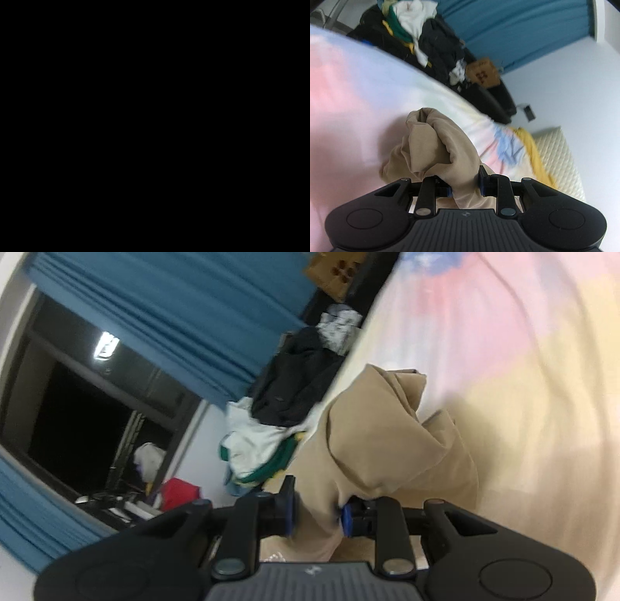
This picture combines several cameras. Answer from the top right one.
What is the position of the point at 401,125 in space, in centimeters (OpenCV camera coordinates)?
(-14.1, -1.2, 28.0)

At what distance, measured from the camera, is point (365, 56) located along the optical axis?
232 mm

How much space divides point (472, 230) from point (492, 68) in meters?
1.485

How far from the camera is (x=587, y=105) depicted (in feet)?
4.056

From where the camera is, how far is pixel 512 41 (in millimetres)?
1319

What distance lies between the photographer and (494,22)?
112.6 cm

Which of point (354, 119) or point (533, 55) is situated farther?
point (533, 55)

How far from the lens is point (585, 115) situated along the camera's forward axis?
1.248 metres

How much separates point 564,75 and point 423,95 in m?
1.779

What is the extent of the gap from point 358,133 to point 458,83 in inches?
40.96

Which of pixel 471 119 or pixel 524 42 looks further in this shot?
pixel 524 42

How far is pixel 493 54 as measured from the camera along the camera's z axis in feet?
4.767

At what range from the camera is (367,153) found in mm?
194

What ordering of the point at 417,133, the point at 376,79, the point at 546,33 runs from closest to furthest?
the point at 417,133, the point at 376,79, the point at 546,33

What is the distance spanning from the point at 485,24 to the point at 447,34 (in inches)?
23.11

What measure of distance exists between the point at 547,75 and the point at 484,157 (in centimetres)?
155.3

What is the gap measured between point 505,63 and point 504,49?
8.17 inches

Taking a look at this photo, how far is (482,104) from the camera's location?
3.546 feet

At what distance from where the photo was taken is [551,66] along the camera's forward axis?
1.459m

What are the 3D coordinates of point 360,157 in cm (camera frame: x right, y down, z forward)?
(-17.5, 4.2, 18.0)

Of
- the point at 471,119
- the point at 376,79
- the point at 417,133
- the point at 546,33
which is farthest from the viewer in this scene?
the point at 546,33

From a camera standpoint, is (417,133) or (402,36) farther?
(402,36)

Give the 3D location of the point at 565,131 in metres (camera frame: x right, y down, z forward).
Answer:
(1.120, 0.004, 1.339)
